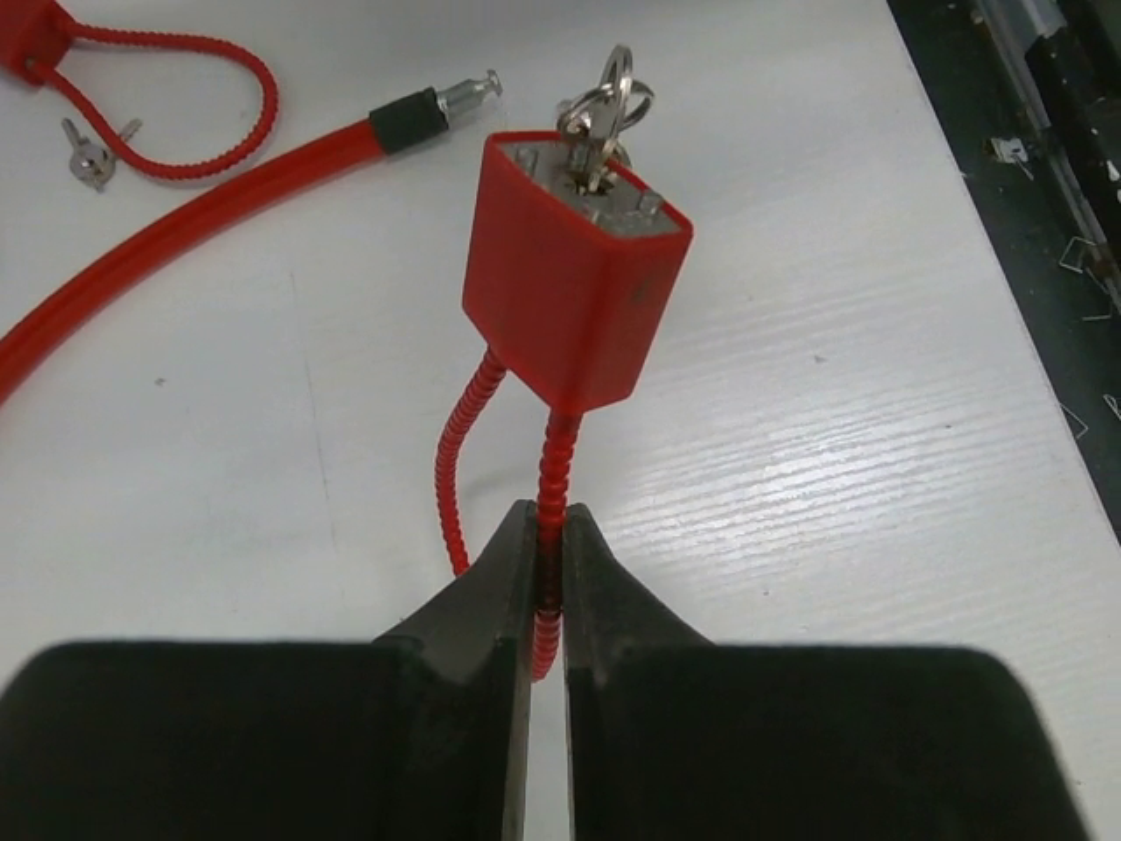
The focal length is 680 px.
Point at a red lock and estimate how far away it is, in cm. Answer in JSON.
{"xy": [573, 267], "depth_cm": 9.0}
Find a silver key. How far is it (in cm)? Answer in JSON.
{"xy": [91, 162], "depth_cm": 26.6}
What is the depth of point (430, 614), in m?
0.086
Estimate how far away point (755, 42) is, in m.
0.252
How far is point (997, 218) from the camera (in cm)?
24.6
